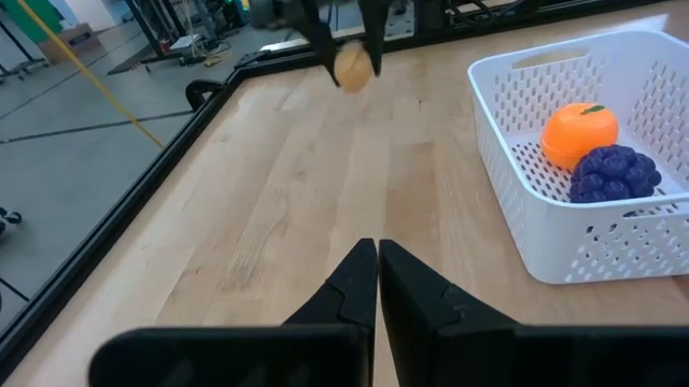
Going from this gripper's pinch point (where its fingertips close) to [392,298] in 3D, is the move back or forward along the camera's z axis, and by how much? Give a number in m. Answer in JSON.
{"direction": "back", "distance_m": 0.024}

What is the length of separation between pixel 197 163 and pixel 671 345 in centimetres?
51.6

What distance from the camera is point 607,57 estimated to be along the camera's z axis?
0.993 ft

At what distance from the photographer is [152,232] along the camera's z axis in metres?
0.39

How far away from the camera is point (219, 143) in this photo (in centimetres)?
51.8

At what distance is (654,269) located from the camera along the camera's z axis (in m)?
0.21

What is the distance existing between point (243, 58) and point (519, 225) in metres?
0.67

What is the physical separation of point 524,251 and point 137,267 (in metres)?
0.36

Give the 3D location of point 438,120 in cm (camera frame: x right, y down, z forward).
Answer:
(11.1, -9.3, 42.4)

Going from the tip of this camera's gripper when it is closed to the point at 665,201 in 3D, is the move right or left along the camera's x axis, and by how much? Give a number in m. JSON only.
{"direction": "right", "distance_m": 0.148}

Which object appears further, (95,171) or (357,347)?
(95,171)

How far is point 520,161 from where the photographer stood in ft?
1.08

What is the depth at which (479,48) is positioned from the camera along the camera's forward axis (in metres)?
0.55

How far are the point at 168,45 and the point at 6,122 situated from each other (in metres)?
2.00

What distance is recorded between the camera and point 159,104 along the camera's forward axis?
320.5cm

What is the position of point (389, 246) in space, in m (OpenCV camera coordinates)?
(0.012, 0.014, 0.100)

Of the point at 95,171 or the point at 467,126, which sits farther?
the point at 95,171

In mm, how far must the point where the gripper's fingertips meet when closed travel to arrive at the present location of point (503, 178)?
179

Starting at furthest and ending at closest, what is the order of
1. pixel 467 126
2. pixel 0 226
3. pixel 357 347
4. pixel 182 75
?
pixel 182 75
pixel 0 226
pixel 467 126
pixel 357 347

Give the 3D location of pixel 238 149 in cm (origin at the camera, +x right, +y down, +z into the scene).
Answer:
(-15.2, -6.6, 48.7)

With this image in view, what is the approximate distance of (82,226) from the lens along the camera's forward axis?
2.03 m

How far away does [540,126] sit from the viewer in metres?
0.35

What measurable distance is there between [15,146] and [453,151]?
440.4cm

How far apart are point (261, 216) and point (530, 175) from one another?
0.27 m

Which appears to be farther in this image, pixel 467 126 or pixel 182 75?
pixel 182 75

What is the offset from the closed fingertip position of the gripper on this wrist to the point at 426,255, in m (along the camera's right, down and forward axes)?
(0.055, 0.028, 0.175)

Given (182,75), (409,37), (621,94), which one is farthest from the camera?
(182,75)
